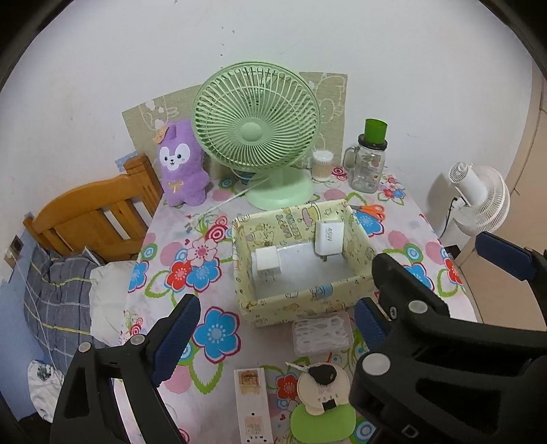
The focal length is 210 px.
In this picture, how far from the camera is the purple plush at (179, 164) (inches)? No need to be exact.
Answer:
about 17 in
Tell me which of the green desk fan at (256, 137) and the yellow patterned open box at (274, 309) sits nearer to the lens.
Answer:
the yellow patterned open box
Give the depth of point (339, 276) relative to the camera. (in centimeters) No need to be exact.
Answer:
about 35 cm
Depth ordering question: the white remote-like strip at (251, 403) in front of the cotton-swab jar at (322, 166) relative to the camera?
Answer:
yes
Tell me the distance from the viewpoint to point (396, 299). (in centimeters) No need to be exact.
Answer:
about 7 cm
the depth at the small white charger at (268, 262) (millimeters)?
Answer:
about 352 mm
